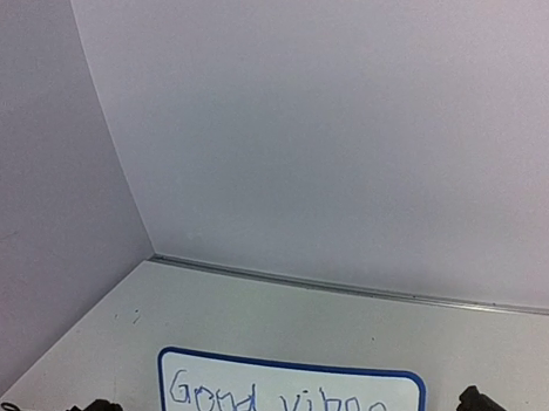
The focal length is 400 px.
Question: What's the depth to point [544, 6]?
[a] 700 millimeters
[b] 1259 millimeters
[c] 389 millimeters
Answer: [c] 389 millimeters

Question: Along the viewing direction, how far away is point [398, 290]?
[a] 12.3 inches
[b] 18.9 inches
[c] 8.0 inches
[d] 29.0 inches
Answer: [d] 29.0 inches

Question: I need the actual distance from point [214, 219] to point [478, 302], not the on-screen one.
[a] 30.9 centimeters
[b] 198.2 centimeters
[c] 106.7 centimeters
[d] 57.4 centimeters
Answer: [d] 57.4 centimeters

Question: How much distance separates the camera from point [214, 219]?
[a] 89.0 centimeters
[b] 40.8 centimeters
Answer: [a] 89.0 centimeters

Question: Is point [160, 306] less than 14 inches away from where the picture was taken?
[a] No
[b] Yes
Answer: [a] No

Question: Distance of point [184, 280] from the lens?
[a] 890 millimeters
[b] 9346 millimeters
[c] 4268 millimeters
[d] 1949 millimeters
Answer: [a] 890 millimeters

